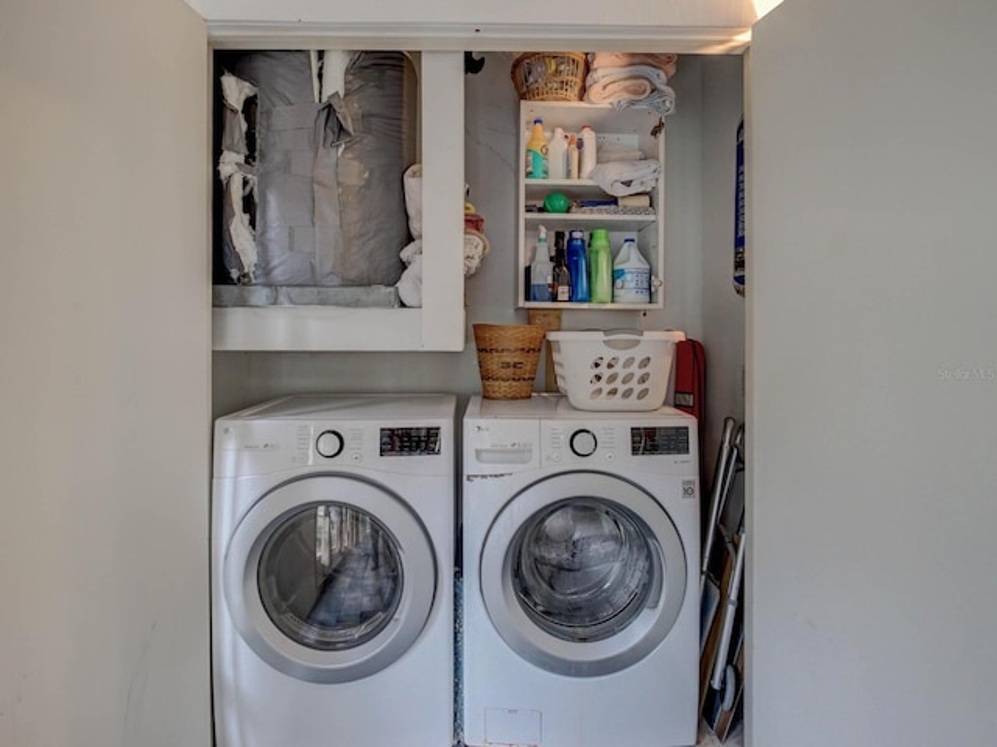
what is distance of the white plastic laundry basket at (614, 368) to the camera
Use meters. 1.792 meters
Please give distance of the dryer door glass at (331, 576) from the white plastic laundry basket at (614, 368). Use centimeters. 101.9 centimeters
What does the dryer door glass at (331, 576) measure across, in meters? 0.407 meters
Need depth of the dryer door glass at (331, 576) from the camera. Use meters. 1.780 meters
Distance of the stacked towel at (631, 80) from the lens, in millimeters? 1892 millimeters
